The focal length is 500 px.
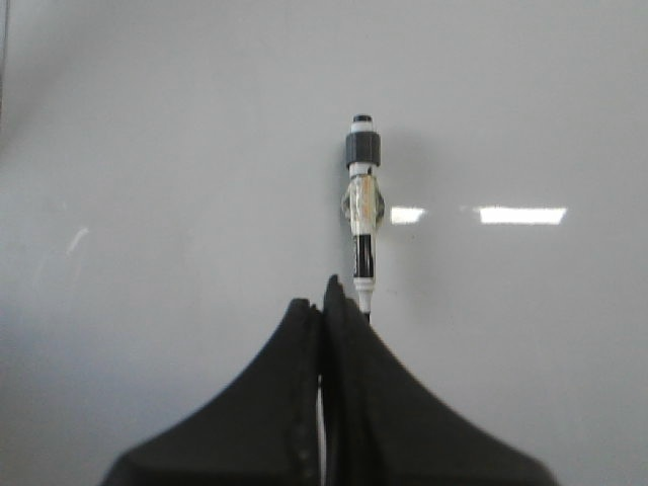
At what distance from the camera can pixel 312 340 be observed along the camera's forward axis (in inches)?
4.12

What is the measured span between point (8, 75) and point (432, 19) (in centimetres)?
33.5

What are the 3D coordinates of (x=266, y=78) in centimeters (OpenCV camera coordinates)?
(-4.4, -10.8, 37.7)

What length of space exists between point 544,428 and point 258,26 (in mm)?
354

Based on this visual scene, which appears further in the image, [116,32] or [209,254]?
[116,32]

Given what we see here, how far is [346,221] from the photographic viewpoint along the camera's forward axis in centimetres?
36.2

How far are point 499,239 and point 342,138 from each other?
13.4cm

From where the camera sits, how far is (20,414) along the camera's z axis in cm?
37.9

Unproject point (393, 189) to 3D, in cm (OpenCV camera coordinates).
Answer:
(5.0, -2.2, 36.2)

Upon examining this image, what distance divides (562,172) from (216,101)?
0.257 m

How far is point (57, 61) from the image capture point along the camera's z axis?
396 millimetres

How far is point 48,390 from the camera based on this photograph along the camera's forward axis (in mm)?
377

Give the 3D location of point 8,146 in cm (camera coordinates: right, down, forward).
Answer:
(-24.7, -5.8, 39.1)

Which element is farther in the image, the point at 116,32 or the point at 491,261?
the point at 116,32

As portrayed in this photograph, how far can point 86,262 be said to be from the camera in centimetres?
37.5

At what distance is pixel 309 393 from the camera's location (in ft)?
0.270

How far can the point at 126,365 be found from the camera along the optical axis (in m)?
0.370

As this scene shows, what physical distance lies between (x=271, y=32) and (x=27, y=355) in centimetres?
30.7

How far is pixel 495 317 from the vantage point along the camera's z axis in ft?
1.138

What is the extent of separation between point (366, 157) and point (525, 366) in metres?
0.180
